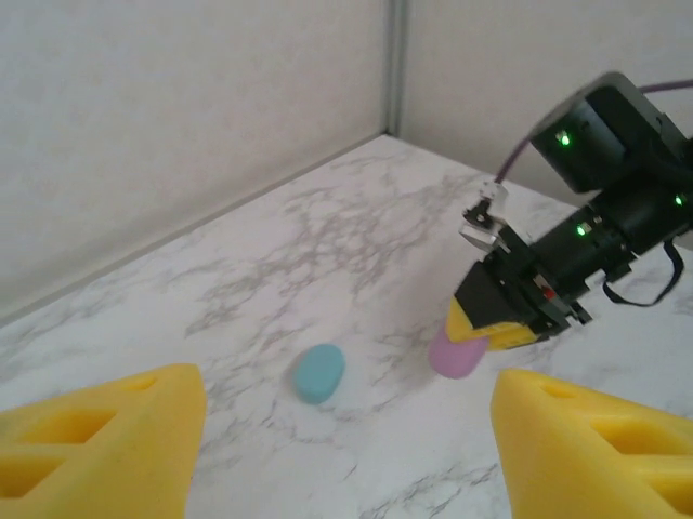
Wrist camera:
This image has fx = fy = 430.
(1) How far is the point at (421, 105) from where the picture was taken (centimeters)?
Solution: 85.6 centimeters.
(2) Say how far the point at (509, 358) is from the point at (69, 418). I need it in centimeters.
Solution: 44.7 centimeters.
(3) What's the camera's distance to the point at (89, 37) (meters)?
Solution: 0.450 meters.
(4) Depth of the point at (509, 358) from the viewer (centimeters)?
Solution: 44.9 centimeters.
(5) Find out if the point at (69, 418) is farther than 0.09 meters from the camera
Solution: No.
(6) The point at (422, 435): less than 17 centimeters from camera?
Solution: No.
